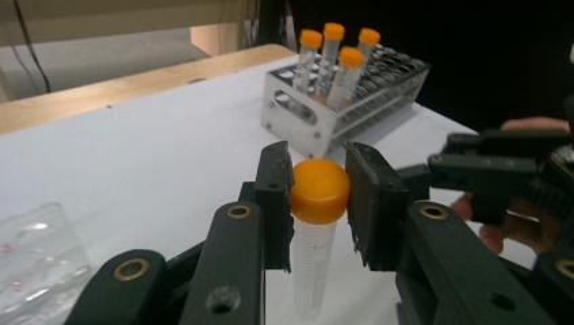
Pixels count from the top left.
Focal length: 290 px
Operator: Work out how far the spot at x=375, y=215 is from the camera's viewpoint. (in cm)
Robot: around 8.0 cm
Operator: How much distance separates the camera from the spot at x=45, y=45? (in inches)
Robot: around 73.3 in
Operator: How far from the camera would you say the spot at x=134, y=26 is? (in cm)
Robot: around 137.6 cm
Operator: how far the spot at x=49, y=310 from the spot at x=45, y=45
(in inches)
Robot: around 94.2 in
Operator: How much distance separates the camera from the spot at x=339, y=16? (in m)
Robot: around 1.218 m
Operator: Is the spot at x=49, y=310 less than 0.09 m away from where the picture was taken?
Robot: no
